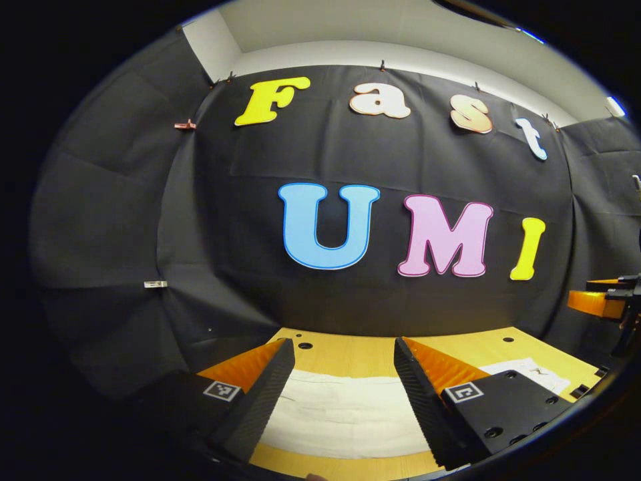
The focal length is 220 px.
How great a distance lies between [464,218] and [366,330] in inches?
23.20

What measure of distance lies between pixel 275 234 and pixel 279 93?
652 millimetres

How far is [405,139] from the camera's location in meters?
0.596

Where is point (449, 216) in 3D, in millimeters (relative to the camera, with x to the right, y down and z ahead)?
(419, -94, 602)

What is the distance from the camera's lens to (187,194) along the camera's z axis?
0.749m

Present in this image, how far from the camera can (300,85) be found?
63.5 centimetres

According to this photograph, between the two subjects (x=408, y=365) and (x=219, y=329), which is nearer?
(x=408, y=365)

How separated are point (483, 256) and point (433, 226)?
0.789 ft

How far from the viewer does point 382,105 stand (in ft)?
1.957

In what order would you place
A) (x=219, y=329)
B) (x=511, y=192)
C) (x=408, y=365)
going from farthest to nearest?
(x=219, y=329) → (x=511, y=192) → (x=408, y=365)

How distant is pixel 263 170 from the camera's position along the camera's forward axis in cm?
70.2

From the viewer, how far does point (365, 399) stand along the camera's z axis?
379 millimetres

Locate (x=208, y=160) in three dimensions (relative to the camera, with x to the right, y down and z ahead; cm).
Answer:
(-47.0, -36.9, 73.9)

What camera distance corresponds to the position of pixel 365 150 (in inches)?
24.70

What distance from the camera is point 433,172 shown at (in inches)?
23.41

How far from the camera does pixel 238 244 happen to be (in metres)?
0.764

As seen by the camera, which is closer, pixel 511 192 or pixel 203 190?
pixel 511 192

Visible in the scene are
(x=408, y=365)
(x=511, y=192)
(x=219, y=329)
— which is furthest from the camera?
(x=219, y=329)

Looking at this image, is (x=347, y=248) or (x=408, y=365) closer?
(x=408, y=365)

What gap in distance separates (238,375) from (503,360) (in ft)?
2.767

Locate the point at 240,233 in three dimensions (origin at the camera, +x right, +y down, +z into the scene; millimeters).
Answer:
(-297, -30, 755)

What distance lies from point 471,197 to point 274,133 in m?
0.742

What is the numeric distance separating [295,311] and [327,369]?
0.979 ft
